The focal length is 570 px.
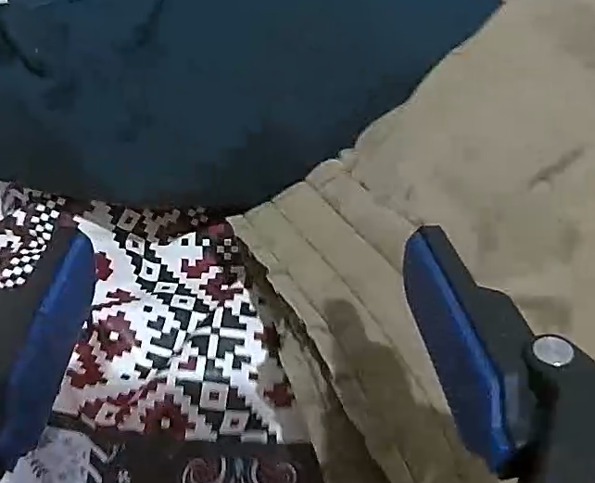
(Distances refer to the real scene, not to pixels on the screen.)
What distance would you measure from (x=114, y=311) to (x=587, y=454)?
20.1cm

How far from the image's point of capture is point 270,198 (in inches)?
9.17

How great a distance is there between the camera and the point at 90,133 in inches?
8.05

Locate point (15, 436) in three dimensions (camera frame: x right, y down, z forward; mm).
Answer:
(-37, 29, 68)

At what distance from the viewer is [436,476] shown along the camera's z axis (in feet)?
0.463

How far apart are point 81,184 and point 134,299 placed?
2.26 inches

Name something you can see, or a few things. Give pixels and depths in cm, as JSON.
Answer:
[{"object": "patchwork bedspread", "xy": [192, 349], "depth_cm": 21.5}]

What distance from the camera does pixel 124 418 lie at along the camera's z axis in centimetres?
20.6

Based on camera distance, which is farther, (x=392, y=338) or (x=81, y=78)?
(x=81, y=78)

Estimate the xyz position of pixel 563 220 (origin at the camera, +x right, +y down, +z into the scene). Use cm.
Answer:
(9.1, -0.3, 18.0)

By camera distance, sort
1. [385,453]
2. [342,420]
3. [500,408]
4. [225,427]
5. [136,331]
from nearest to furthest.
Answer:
[500,408] → [385,453] → [342,420] → [225,427] → [136,331]

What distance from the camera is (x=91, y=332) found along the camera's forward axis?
22.9 centimetres

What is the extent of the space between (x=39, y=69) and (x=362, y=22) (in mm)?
145

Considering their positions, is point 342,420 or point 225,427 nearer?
point 342,420

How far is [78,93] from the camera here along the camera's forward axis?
20.2 cm

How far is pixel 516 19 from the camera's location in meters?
0.230

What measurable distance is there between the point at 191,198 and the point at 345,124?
7.1 centimetres

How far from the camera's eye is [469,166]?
20.4cm
